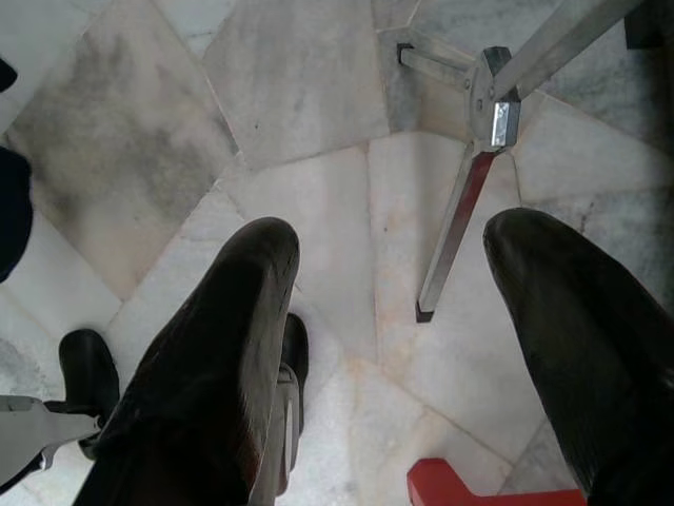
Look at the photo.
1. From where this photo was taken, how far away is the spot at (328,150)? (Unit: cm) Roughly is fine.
65
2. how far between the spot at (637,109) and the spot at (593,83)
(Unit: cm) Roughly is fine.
8
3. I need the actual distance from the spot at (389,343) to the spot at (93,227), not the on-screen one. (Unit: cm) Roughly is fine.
49
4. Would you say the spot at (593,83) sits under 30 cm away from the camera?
No
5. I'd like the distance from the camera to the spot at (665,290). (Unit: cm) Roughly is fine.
67
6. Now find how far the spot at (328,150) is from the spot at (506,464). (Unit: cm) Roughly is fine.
55
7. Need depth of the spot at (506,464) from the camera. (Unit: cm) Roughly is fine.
64
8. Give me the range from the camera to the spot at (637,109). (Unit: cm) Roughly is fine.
67
